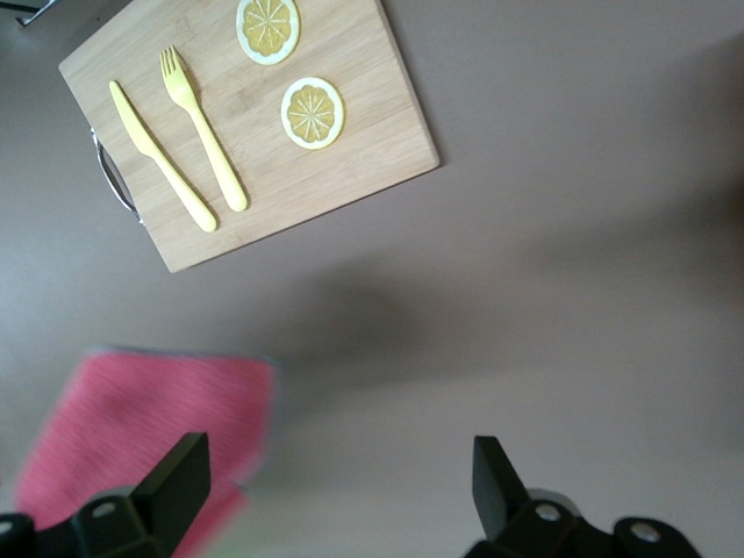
Prompt: Someone wants to drag the wooden cutting board at pixel (293,185) to the magenta-pink cloth at pixel (128,406). Do they drag it right or left in the picture?
Response: left

Prompt: If the robot picked up the wooden cutting board at pixel (293,185) and carried it to the magenta-pink cloth at pixel (128,406), would that object end up farther from the camera or closer to it than where it started?
Response: closer

Prompt: In the camera frame, which vertical direction should the end effector take to avoid the wooden cutting board at pixel (293,185): down or up?
Response: down

